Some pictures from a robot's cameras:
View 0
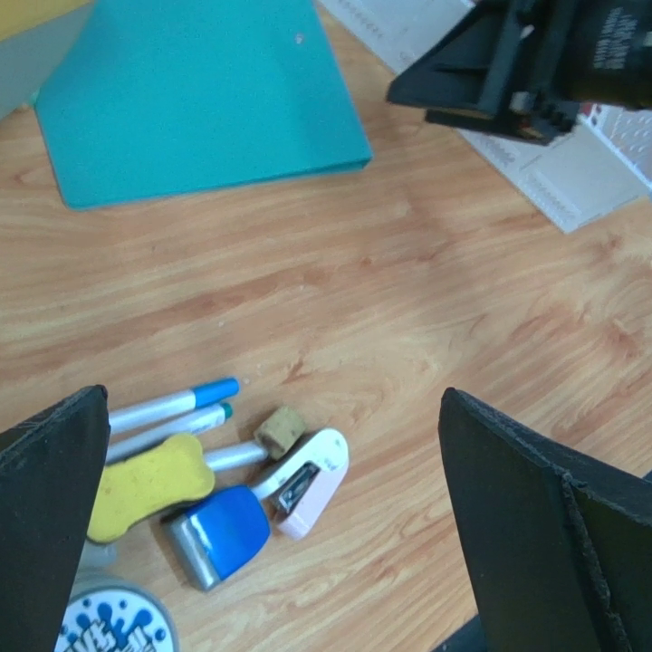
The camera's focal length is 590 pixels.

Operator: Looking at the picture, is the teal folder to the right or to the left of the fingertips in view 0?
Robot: Left
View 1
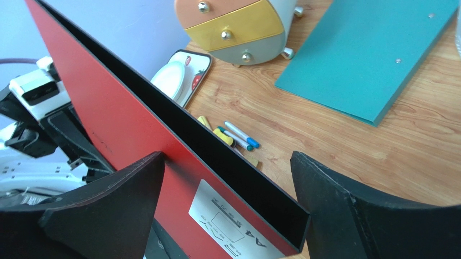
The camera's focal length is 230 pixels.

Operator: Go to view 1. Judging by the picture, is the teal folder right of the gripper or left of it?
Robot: Right
